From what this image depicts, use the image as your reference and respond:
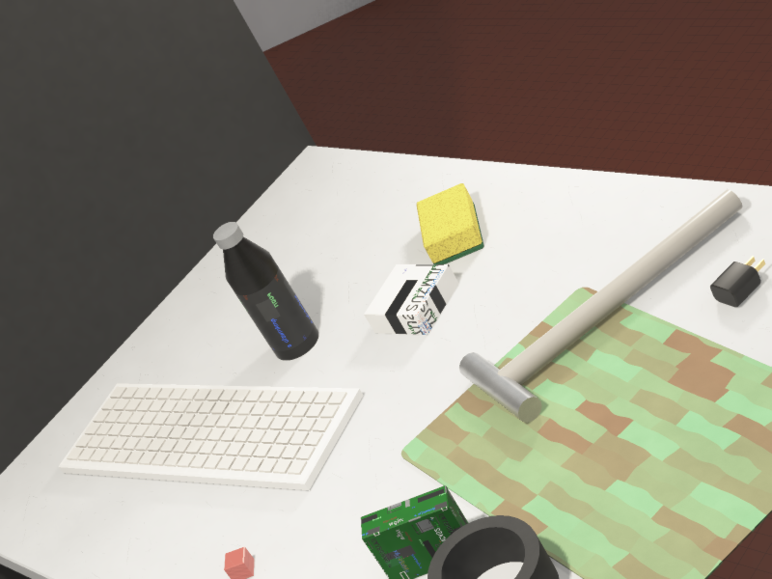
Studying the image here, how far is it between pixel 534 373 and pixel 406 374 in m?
0.160

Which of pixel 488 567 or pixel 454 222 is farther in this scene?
pixel 454 222

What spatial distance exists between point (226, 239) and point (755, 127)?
55.73 inches

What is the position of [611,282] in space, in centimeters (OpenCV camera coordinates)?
(22.5, -0.7, 150.2)

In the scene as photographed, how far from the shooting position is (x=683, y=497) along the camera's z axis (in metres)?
1.284

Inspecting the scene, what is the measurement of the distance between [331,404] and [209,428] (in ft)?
0.485

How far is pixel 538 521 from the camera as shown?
133.5 centimetres

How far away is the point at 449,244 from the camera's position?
66.18 inches

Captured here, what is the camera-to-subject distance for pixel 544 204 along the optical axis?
170.1cm

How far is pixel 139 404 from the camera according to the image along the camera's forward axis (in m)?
1.724

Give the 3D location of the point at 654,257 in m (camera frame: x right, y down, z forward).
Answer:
(0.269, -0.032, 1.503)

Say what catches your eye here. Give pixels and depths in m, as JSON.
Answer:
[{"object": "bottle", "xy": [265, 294], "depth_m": 1.633}, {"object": "cube", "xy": [239, 564], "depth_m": 1.436}]

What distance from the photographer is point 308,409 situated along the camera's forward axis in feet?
5.185

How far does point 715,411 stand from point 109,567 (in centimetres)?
64.1

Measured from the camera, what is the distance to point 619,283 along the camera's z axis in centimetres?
149.6

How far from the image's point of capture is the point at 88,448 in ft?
5.593

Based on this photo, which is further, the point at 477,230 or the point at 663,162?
the point at 663,162

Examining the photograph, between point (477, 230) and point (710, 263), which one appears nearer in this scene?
point (710, 263)
